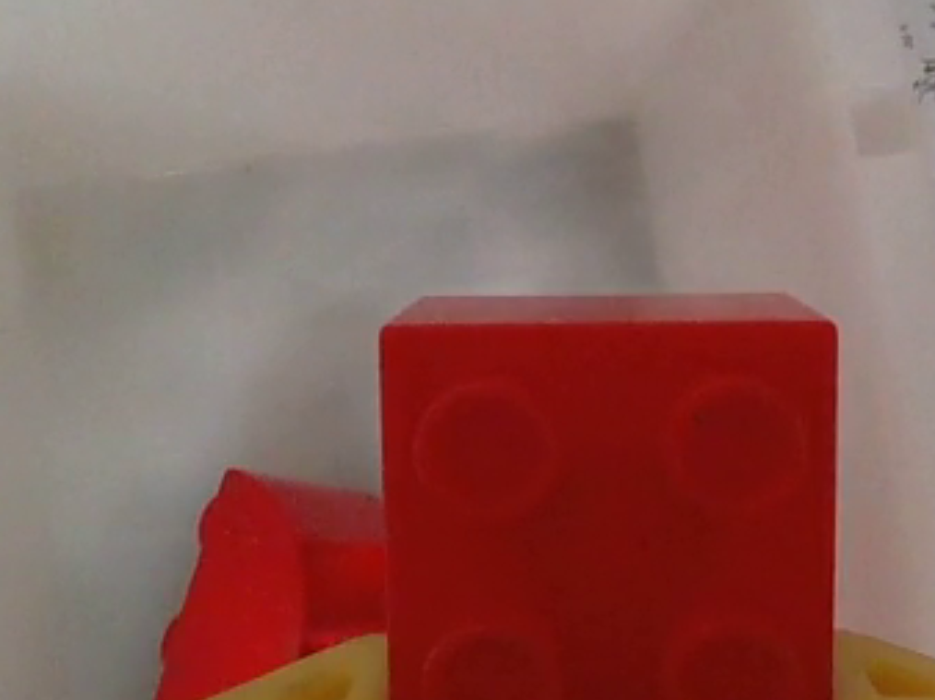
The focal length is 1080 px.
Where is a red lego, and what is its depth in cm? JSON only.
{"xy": [612, 468], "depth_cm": 7.1}
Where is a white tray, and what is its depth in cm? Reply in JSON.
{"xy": [89, 156], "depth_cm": 14.9}
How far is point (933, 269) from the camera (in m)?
0.110
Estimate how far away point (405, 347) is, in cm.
7.1
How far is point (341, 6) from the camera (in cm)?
11.9
